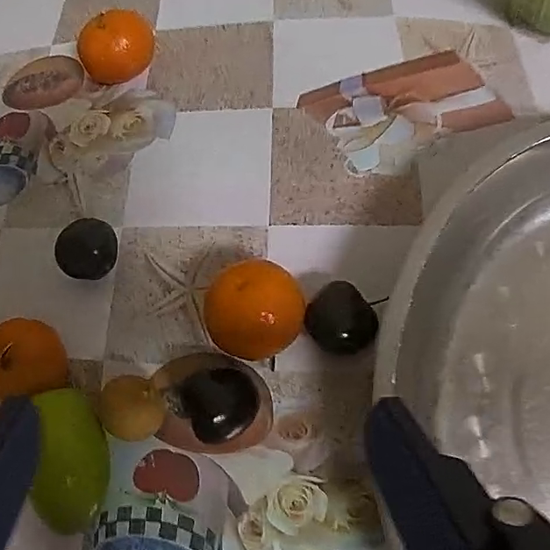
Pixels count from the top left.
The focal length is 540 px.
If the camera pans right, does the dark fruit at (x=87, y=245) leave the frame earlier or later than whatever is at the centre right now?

earlier

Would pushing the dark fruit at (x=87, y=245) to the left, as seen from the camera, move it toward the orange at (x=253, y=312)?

no

